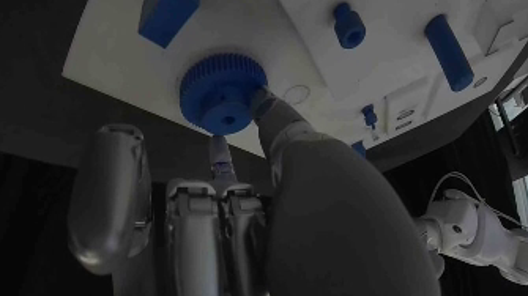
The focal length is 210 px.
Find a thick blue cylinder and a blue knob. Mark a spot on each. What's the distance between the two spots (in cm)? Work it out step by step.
Thick blue cylinder: at (454, 65), depth ≈ 9.0 cm
Blue knob: at (349, 27), depth ≈ 8.2 cm
Gap across the image ≈ 7.1 cm
Depth gap = 9.0 - 8.2 = 0.8 cm
Distance = √(gap across the image² + depth gap²) = √(7.1² + 0.8²) = 7.1 cm
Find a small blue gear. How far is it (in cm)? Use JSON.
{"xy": [215, 93], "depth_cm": 11.9}
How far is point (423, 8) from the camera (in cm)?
9.0
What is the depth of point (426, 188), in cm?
117.2
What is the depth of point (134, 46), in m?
0.092
